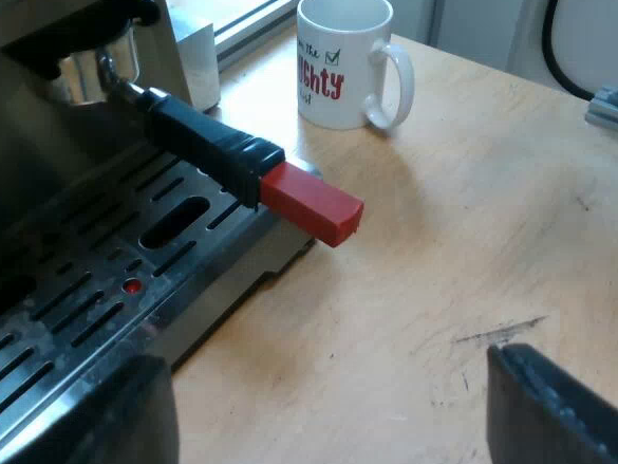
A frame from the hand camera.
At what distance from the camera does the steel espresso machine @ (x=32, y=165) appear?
approximately 40.4 cm
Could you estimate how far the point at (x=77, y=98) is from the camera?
approximately 33.3 cm
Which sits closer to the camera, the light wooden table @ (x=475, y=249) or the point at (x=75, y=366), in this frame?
the point at (x=75, y=366)
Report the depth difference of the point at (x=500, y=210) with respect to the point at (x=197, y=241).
approximately 11.3 cm
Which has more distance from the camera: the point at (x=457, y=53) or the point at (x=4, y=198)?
the point at (x=457, y=53)
